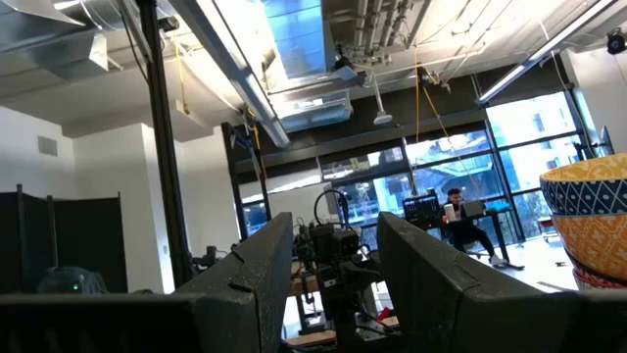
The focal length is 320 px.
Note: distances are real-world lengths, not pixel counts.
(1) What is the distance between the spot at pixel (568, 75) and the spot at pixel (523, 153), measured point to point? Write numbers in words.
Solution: One hundred twenty-two centimetres.
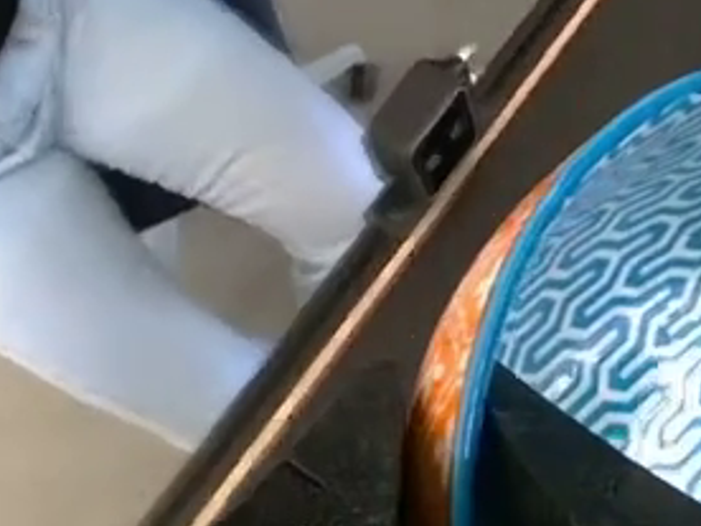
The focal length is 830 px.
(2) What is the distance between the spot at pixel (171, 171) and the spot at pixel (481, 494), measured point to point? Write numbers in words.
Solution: Seventy centimetres.
